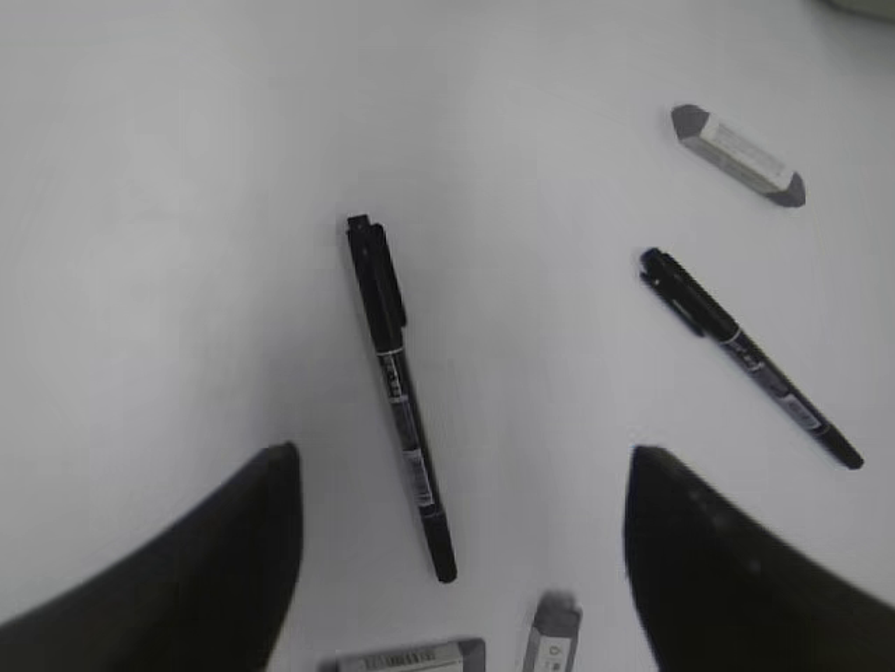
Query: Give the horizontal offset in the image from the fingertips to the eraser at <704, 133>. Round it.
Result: Right by 4 in
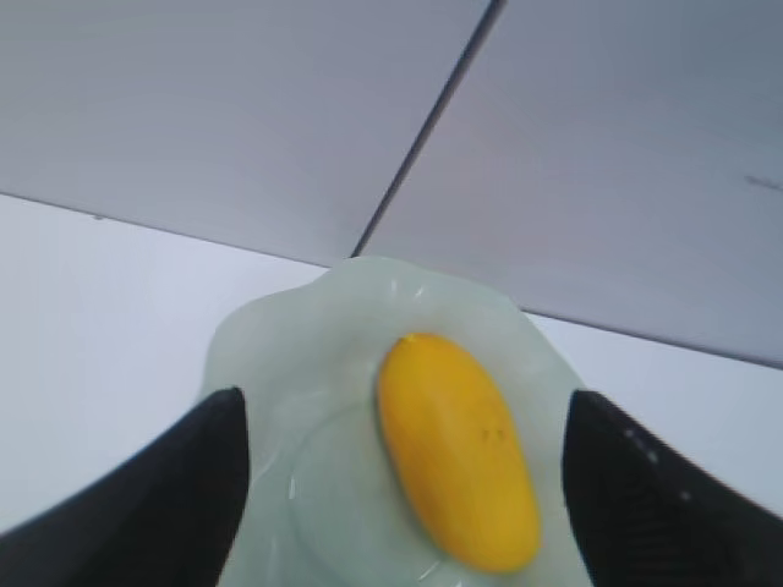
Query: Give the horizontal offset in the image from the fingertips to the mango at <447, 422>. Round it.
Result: Right by 1 in
